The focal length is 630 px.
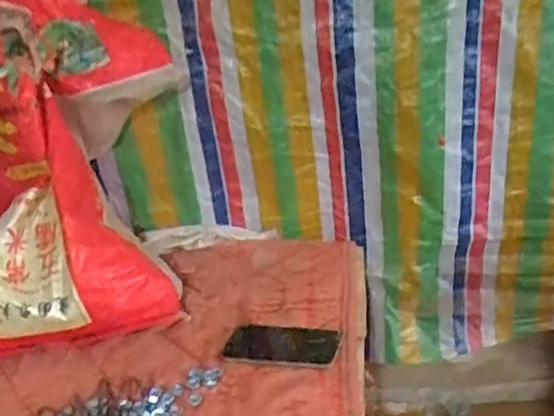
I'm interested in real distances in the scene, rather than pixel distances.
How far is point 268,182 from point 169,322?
0.924 feet

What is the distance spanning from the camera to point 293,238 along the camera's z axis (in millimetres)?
1054

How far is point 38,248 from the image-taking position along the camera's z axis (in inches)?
32.88

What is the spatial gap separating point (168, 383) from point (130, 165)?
1.209ft

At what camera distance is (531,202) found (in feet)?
3.217

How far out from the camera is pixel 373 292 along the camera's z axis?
1.084m

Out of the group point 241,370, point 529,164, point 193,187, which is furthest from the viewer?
point 193,187

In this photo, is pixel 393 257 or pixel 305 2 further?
pixel 393 257

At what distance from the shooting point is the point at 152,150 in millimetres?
990

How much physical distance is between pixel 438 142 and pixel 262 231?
32.4 cm

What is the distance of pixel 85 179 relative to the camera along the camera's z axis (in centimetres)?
83.8

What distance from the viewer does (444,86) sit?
846 mm

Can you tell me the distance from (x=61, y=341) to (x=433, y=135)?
0.598m

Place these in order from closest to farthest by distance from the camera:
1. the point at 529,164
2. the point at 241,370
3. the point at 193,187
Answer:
1. the point at 241,370
2. the point at 529,164
3. the point at 193,187

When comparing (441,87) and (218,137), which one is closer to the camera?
(441,87)

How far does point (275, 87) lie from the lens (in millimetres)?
907

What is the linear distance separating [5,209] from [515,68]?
697 millimetres

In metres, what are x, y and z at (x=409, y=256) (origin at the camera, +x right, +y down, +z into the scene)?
(0.224, 0.081, 1.047)

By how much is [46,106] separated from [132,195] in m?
0.242

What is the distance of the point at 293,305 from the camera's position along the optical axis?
0.879 metres

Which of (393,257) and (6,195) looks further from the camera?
(393,257)

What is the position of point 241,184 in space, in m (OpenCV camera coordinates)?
(-0.056, -0.037, 1.014)

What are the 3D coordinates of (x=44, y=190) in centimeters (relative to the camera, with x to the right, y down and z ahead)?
(-29.5, -2.2, 83.1)
